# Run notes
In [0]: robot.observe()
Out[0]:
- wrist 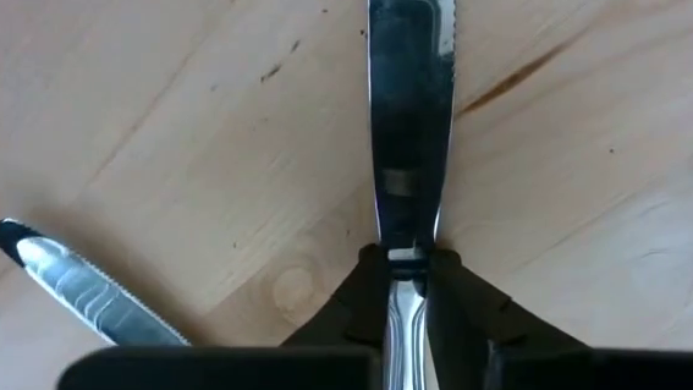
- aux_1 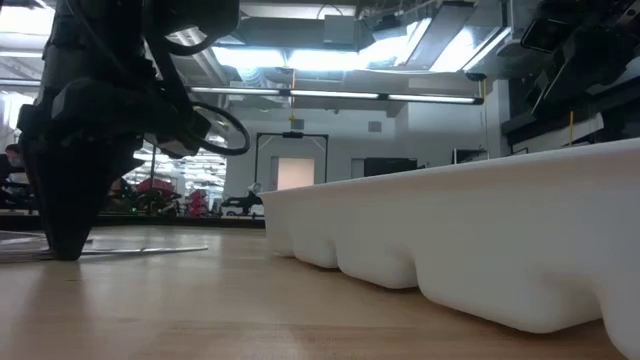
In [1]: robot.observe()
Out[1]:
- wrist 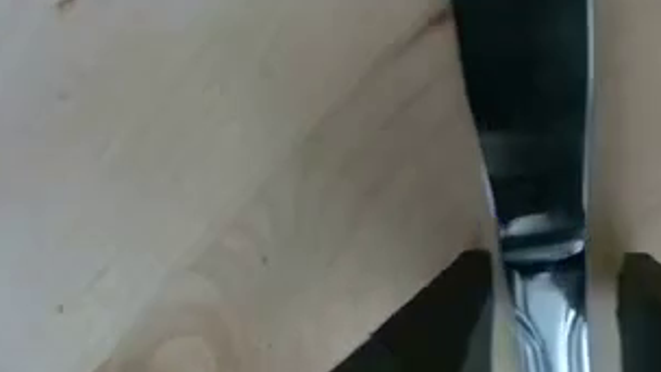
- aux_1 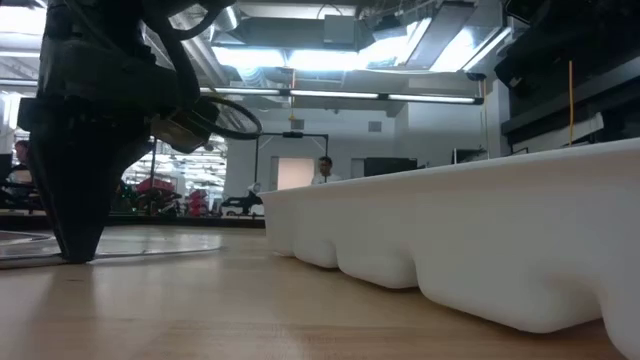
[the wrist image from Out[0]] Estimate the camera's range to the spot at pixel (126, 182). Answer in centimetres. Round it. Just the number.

9

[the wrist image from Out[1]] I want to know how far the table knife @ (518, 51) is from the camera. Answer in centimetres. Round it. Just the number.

9

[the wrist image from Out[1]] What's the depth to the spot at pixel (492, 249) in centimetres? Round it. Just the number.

10

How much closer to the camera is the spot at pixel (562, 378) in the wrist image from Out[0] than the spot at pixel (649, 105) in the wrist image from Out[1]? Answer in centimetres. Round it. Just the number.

5

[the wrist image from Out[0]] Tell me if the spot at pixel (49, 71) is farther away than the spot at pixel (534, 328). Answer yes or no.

yes

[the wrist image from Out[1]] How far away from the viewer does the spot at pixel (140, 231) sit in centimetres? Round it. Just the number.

11

